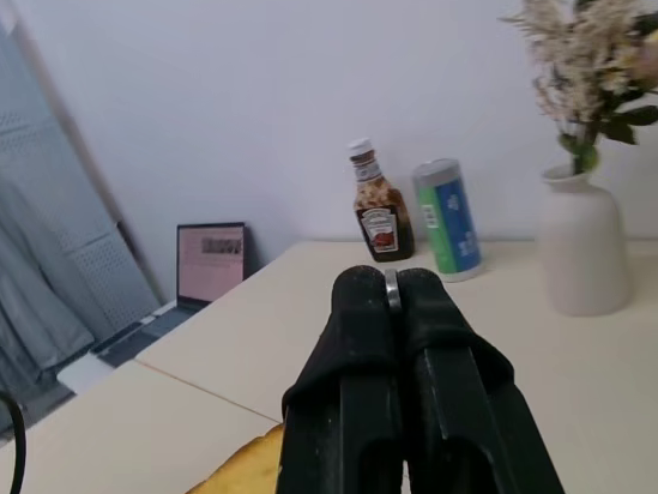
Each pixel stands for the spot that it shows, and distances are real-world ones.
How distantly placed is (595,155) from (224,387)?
46.4 cm

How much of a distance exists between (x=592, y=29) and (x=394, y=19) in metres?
0.33

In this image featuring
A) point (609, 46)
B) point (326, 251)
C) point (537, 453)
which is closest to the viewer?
point (537, 453)

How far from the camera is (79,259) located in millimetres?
1481

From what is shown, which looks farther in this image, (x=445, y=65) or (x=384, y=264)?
(x=384, y=264)

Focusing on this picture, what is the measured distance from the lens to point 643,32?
1.160 ft

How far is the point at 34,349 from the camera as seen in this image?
1323 millimetres

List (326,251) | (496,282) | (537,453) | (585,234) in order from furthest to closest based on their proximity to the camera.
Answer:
(326,251)
(496,282)
(585,234)
(537,453)

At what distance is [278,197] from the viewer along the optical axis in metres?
0.97

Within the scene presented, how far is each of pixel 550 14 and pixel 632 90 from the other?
3.71 inches

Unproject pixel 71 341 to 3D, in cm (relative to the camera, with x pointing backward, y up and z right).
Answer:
(-137.2, -27.5, -75.1)

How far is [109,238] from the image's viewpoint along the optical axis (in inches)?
61.18

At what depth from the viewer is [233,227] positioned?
3.620 feet

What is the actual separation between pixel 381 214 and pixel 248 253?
494 millimetres

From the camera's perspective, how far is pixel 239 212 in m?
1.09

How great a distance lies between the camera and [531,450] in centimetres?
6.1

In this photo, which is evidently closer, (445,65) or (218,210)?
(445,65)

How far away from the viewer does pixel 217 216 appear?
1.17m

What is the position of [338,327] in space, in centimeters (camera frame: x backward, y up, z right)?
(-7.5, -1.3, 0.2)

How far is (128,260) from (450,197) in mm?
1320

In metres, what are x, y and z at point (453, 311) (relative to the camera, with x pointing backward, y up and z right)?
(-0.078, -0.011, 0.021)

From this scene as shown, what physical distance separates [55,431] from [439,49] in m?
0.70

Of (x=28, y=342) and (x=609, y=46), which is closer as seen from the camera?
(x=609, y=46)
